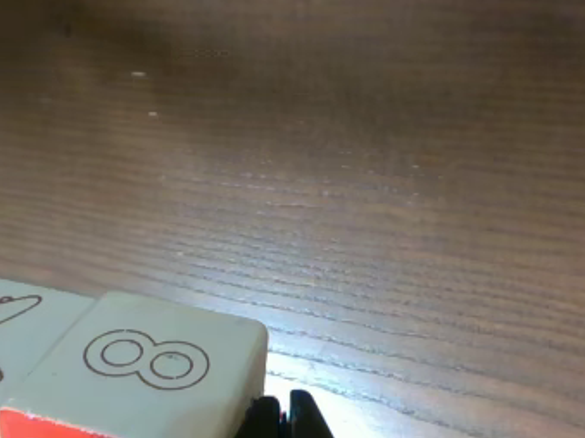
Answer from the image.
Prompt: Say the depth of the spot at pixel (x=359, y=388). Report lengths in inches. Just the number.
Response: 8.5

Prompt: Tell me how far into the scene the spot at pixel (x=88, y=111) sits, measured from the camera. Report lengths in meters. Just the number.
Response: 0.228

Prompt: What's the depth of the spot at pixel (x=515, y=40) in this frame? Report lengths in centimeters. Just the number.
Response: 19.9

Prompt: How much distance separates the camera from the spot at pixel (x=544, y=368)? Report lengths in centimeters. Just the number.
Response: 20.3

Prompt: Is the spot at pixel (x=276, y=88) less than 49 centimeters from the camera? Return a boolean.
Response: true

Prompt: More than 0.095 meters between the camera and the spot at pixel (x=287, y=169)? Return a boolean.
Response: true

